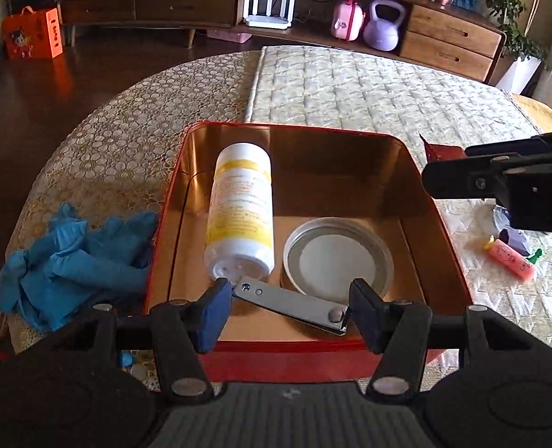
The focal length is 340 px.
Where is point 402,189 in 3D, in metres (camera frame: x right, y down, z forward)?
(0.107, -0.029, 0.276)

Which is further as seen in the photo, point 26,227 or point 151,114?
point 151,114

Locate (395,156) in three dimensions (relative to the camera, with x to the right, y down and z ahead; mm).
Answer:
(104, -58, 283)

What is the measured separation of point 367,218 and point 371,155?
5.6cm

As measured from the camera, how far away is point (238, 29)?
1.541 meters

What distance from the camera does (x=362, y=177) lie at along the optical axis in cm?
31.2

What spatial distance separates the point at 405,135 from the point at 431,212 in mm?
203

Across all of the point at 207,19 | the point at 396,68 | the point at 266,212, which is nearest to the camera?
the point at 266,212

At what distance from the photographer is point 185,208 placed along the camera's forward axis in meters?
0.275

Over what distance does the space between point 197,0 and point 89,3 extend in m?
0.697

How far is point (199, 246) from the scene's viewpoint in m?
0.259

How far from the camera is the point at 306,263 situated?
0.229m

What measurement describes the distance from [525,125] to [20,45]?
8.262 feet

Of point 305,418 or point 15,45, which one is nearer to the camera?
point 305,418

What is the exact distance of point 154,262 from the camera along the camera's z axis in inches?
6.97

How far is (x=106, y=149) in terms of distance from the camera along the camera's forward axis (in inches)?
13.27

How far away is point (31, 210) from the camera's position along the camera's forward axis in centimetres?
27.2

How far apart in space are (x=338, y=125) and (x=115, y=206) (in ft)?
0.873

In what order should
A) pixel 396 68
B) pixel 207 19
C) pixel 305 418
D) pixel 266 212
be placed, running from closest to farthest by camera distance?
pixel 305 418 → pixel 266 212 → pixel 396 68 → pixel 207 19

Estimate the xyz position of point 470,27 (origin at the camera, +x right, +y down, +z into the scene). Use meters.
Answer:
(0.942, -0.948, 1.277)

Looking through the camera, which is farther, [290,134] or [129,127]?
[129,127]

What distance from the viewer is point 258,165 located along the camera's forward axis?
0.257 m

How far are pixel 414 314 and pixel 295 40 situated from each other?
173.8cm
